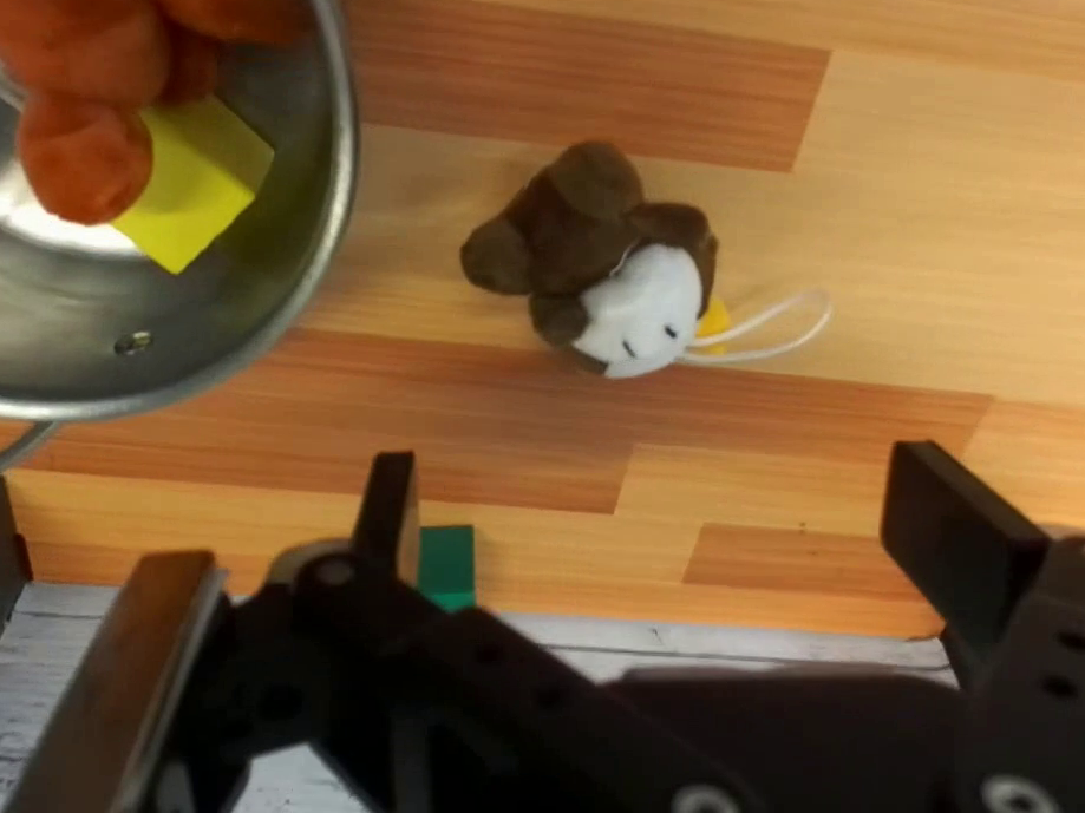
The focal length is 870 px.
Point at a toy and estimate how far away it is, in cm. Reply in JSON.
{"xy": [606, 254], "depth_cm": 20.3}
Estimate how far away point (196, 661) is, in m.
0.095
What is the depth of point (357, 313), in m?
0.246
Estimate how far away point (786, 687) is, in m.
0.098
